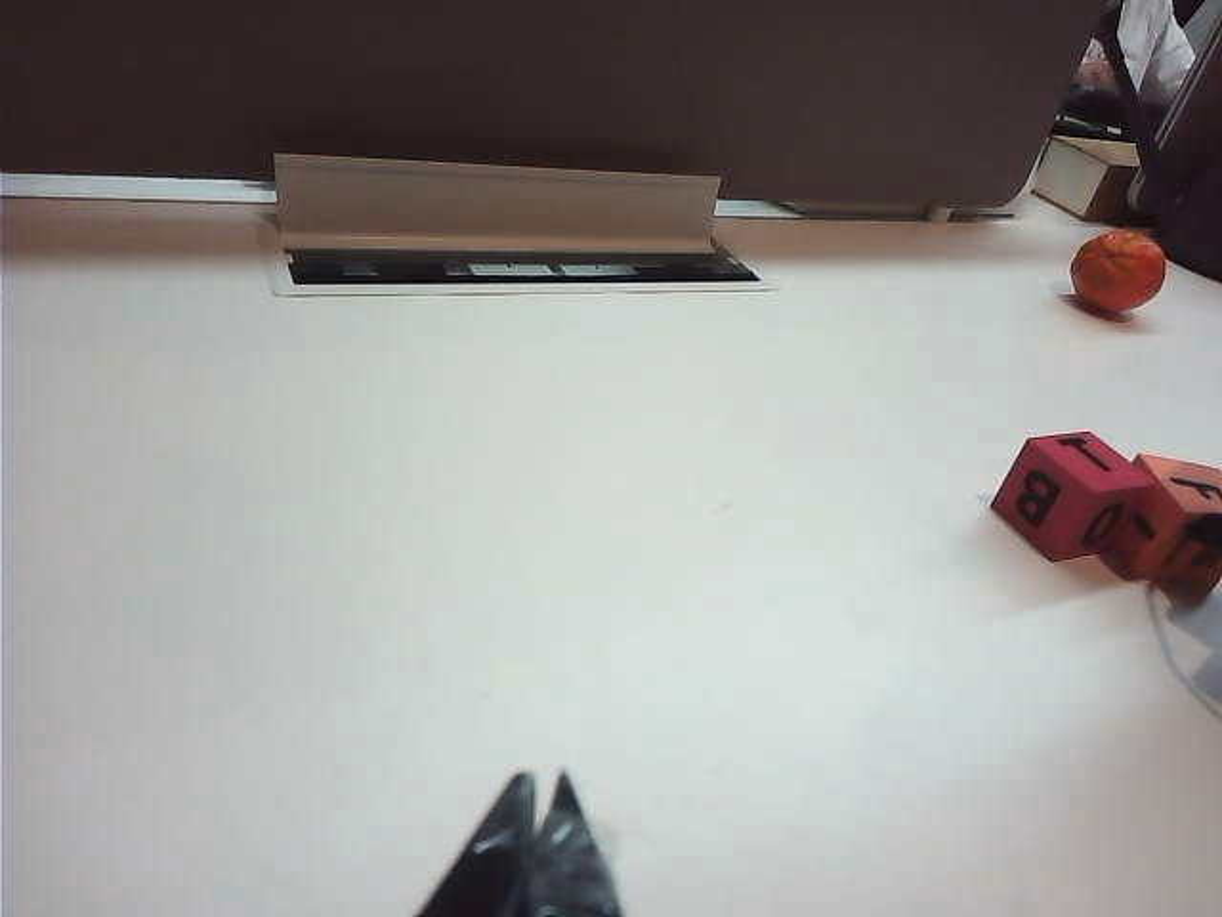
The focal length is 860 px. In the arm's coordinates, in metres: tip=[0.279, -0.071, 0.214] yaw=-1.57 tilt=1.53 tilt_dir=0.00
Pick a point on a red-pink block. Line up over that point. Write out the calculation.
Red-pink block: pixel (1072, 488)
Spot straight below the gripper: below the picture
Error right in the picture ~ 0.263 m
Error up in the picture ~ 0.334 m
Picture right, in the arm's axes = (cos(yaw), sin(yaw)) = (cos(-1.57), sin(-1.57)) = (0.001, -1.000)
Picture up, in the arm's axes = (-sin(yaw), cos(yaw)) = (1.000, 0.001)
Move = error right * picture right + error up * picture up = 0.263 * (0.001, -1.000) + 0.334 * (1.000, 0.001) = (0.334, -0.263) m
Target = tip + move = (0.279, -0.071) + (0.334, -0.263) = (0.613, -0.334) m
Length of the move = sqrt(0.334**2 + (-0.263)**2) = 0.425 m
Lined up already (within 0.02 m)? 0.425 >= 0.02, so no
